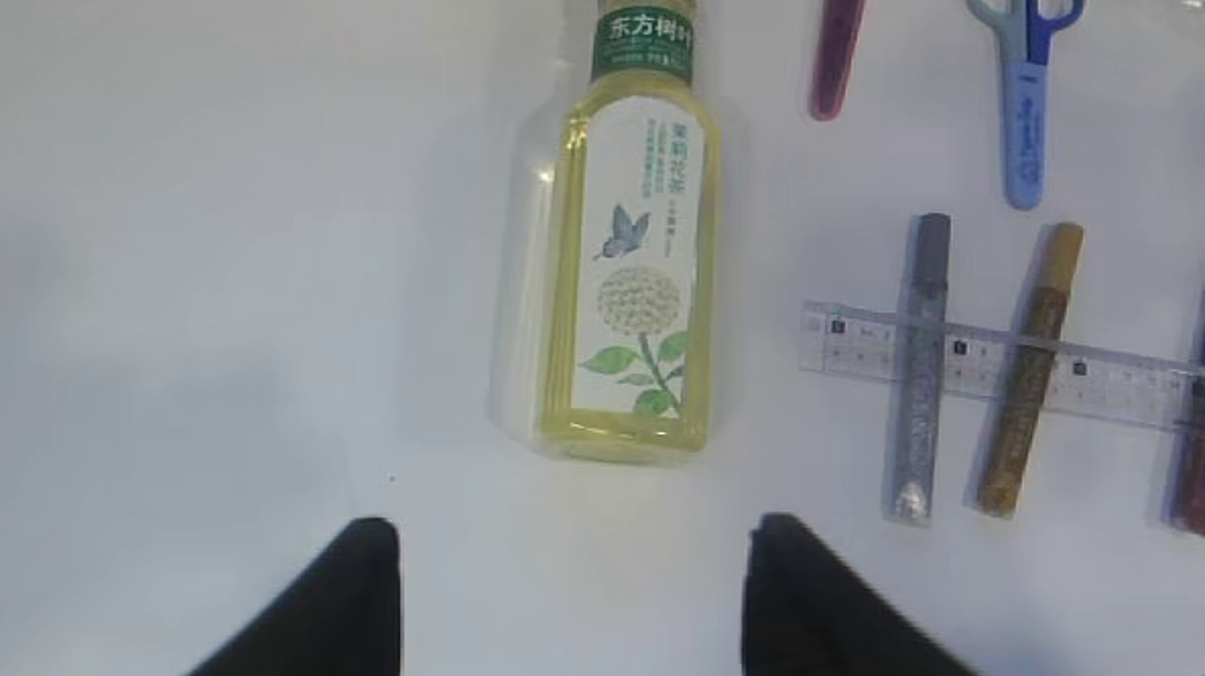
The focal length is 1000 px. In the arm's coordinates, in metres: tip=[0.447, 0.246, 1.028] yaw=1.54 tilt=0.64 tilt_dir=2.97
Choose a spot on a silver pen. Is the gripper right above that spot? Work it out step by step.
Silver pen: at (927, 299)
Going straight down, the gripper lands at: (489, 590)
Offset right in the image ≈ 0.175 m
Offset up in the image ≈ 0.117 m
Image right, in the arm's axes = (cos(yaw), sin(yaw)) = (cos(1.54), sin(1.54)) = (0.031, 1.000)
Image up, in the arm's axes = (-sin(yaw), cos(yaw)) = (-1.000, 0.031)
Move = offset right × image right + offset up × image up = 0.175 × (0.031, 1.000) + 0.117 × (-1.000, 0.031) = (-0.112, 0.179) m
New position = tip + move = (0.447, 0.246) + (-0.112, 0.179) = (0.335, 0.425) m
Length of the move = √((-0.112)² + 0.179²) = 0.211 m
Lined up (within 0.02 m)? 0.211 ≥ 0.02, so no
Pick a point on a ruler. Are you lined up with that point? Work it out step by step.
Ruler: at (1098, 384)
Going straight down, the gripper lands at: (489, 590)
Offset right in the image ≈ 0.244 m
Offset up in the image ≈ 0.084 m
Image right, in the arm's axes = (cos(yaw), sin(yaw)) = (cos(1.54), sin(1.54)) = (0.031, 1.000)
Image up, in the arm's axes = (-sin(yaw), cos(yaw)) = (-1.000, 0.031)
Move = offset right × image right + offset up × image up = 0.244 × (0.031, 1.000) + 0.084 × (-1.000, 0.031) = (-0.076, 0.247) m
New position = tip + move = (0.447, 0.246) + (-0.076, 0.247) = (0.371, 0.493) m
Length of the move = √((-0.076)² + 0.247²) = 0.258 m
Lined up (within 0.02 m)? 0.258 ≥ 0.02, so no
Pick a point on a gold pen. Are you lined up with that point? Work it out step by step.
Gold pen: at (1031, 374)
Going straight down, the gripper lands at: (489, 590)
Offset right in the image ≈ 0.214 m
Offset up in the image ≈ 0.087 m
Image right, in the arm's axes = (cos(yaw), sin(yaw)) = (cos(1.54), sin(1.54)) = (0.031, 1.000)
Image up, in the arm's axes = (-sin(yaw), cos(yaw)) = (-1.000, 0.031)
Move = offset right × image right + offset up × image up = 0.214 × (0.031, 1.000) + 0.087 × (-1.000, 0.031) = (-0.080, 0.217) m
New position = tip + move = (0.447, 0.246) + (-0.080, 0.217) = (0.367, 0.463) m
Length of the move = √((-0.080)² + 0.217²) = 0.231 m
Lined up (within 0.02 m)? 0.231 ≥ 0.02, so no
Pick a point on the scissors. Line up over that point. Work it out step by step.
Scissors: at (1023, 29)
Going straight down, the gripper lands at: (489, 590)
Offset right in the image ≈ 0.233 m
Offset up in the image ≈ 0.248 m
Image right, in the arm's axes = (cos(yaw), sin(yaw)) = (cos(1.54), sin(1.54)) = (0.031, 1.000)
Image up, in the arm's axes = (-sin(yaw), cos(yaw)) = (-1.000, 0.031)
Move = offset right × image right + offset up × image up = 0.233 × (0.031, 1.000) + 0.248 × (-1.000, 0.031) = (-0.241, 0.241) m
New position = tip + move = (0.447, 0.246) + (-0.241, 0.241) = (0.206, 0.487) m
Length of the move = √((-0.241)² + 0.241²) = 0.341 m
Lined up before moving (within 0.02 m)? 0.341 ≥ 0.02, so no
